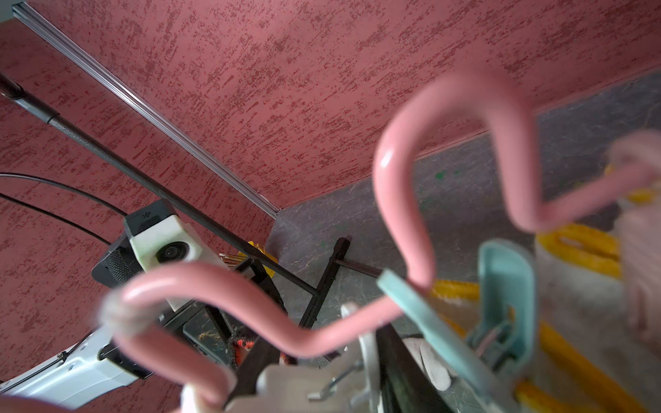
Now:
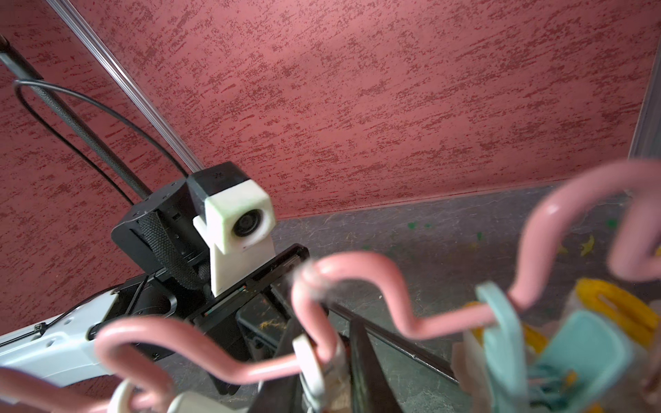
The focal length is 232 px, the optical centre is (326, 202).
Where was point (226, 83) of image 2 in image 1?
[225, 77]
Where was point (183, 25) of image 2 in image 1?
[171, 29]
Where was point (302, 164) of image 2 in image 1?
[315, 140]
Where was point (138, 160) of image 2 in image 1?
[166, 174]
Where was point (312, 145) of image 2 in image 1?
[321, 118]
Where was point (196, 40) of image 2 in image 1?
[186, 40]
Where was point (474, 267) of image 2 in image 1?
hidden
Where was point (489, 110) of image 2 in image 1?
[510, 23]
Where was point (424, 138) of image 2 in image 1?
[438, 78]
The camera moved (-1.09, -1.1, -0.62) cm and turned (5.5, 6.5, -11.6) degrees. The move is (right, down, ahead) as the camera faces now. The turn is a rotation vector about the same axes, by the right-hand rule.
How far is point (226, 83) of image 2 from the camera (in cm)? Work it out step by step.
In image 1: (225, 77)
Lens distortion: small, but non-square pixels can throw off triangulation
Depth by eye ≈ 65.4 cm
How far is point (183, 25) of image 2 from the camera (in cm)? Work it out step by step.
In image 1: (171, 29)
Lens distortion: small, but non-square pixels can throw off triangulation
Depth by eye ≈ 58.3 cm
